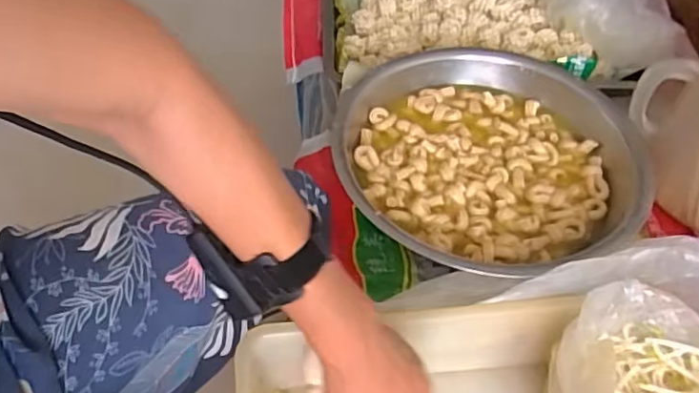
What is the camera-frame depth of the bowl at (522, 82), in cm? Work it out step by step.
Edge pixels: (332, 161), (650, 161)
Physical span parallel to the image plane ≈ 34.8 cm
Span in the image = 650 − 332 = 318 px
Focal length ≈ 580 px
Depth = focal length × physical span / span in the image = 580 × 34.8 / 318 = 63.5 cm
